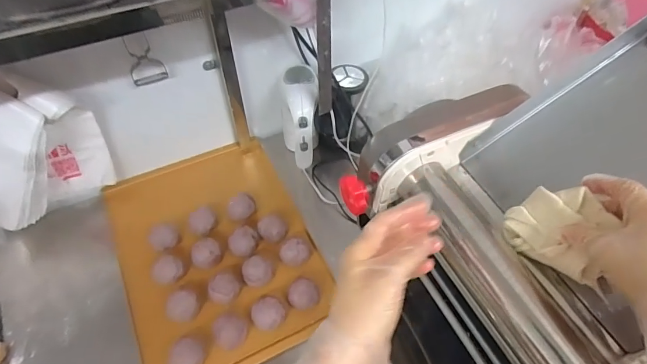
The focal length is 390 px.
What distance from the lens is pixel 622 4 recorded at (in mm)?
1037

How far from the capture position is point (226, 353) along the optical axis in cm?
63.8

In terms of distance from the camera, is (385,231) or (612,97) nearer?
(385,231)

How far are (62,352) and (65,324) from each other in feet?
0.147

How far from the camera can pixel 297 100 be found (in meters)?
0.724

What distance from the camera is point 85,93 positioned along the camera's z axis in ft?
2.078

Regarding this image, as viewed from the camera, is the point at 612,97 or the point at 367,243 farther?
the point at 612,97

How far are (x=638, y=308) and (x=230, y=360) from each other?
0.560m

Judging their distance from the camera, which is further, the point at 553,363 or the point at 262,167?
the point at 262,167

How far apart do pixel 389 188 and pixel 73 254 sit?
0.701 meters

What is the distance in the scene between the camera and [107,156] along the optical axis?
735mm

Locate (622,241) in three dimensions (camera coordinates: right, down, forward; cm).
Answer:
(23.4, 4.6, 30.1)

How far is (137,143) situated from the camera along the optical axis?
2.506ft

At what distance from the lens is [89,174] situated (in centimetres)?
75.5

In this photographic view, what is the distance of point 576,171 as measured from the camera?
54.8 cm

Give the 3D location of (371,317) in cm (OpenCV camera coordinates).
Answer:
(3.4, 9.5, 27.5)

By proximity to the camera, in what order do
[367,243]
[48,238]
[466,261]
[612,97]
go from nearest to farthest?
1. [367,243]
2. [466,261]
3. [612,97]
4. [48,238]

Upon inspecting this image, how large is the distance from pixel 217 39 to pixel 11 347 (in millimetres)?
586

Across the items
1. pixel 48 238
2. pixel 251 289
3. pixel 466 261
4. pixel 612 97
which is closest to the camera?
pixel 466 261

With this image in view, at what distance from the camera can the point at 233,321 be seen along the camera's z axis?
2.079 ft

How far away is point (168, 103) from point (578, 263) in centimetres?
68.2

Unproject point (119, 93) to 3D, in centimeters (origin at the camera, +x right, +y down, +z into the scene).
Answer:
(-33.8, -14.7, 66.5)

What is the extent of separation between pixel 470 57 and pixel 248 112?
0.478 m
